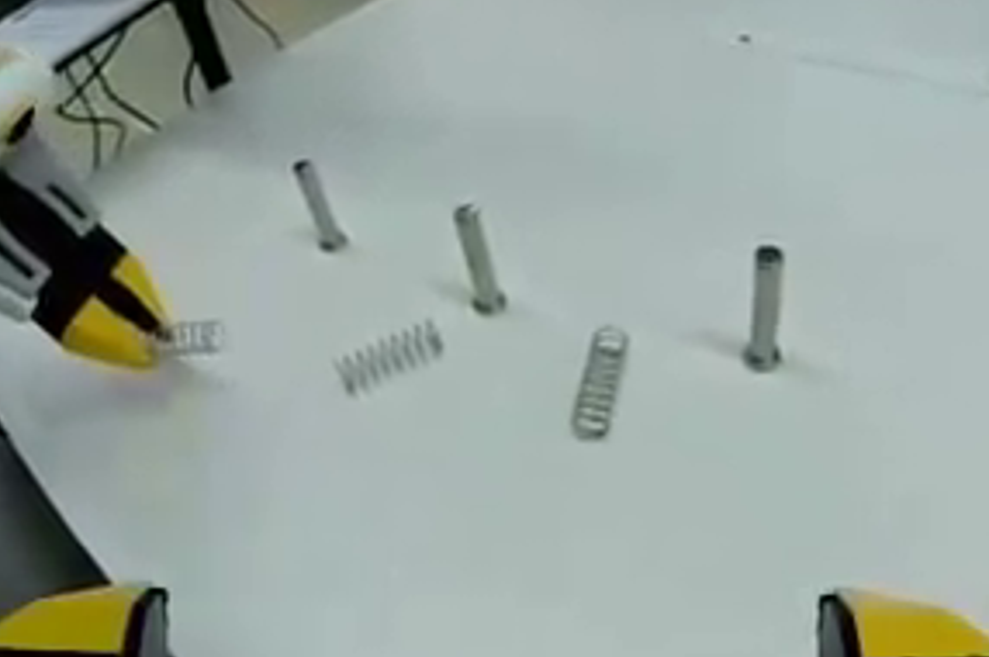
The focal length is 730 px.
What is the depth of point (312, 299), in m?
0.40
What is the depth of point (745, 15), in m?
0.61
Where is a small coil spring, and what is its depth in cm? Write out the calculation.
Pixel: (416, 347)
Edge pixels: (339, 380), (440, 335)
Apparent span = √((440 - 339)² + (380 - 335)²) = 111 px
True span ≈ 5.4 cm
Distance = focal length × true span / apparent span = 730 × 5.4 / 111 = 35.5 cm
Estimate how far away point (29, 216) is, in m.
0.32
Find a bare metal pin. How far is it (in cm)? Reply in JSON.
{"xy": [468, 216], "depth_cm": 33.1}
